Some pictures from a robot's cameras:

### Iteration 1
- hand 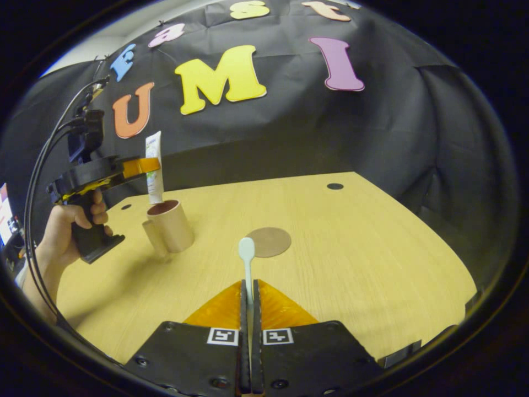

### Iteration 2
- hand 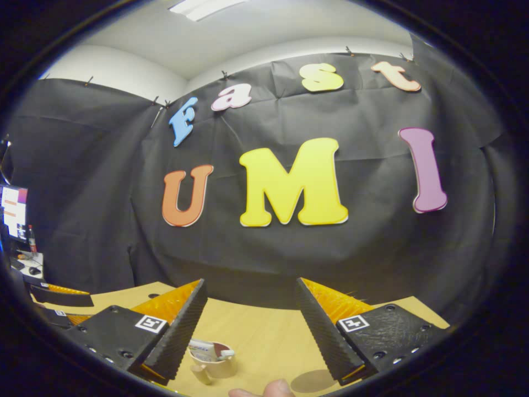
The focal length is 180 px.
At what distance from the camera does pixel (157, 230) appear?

78.3 cm

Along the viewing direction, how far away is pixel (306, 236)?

51.4 cm

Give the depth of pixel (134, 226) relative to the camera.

85.9 cm

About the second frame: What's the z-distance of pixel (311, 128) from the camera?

58.4 cm

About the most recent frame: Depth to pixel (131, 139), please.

92.6 cm

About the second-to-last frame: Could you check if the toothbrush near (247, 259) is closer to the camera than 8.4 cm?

no

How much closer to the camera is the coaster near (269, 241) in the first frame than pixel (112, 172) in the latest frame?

49.2 cm

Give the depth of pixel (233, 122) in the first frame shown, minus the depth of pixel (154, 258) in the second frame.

-16.0 cm

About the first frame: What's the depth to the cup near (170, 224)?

28.3 cm

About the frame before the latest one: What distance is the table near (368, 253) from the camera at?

24.6 cm

